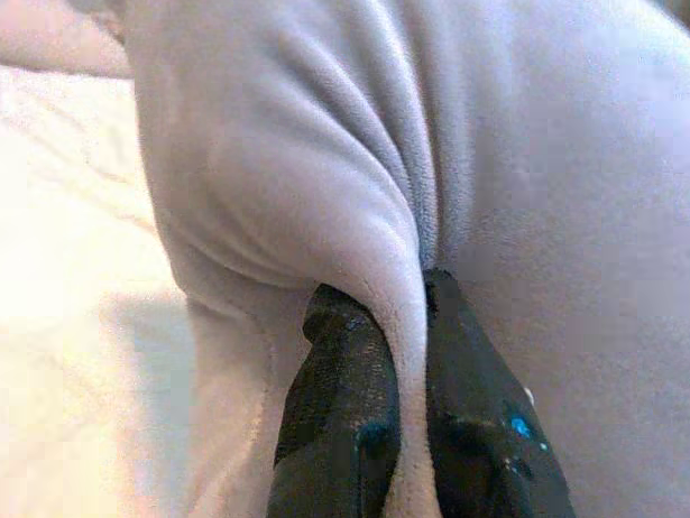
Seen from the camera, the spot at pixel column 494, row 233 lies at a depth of 0.10 m.
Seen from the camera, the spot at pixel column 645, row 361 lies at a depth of 0.08 m.
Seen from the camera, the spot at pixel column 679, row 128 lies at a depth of 0.09 m.
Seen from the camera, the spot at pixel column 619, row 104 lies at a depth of 0.09 m.
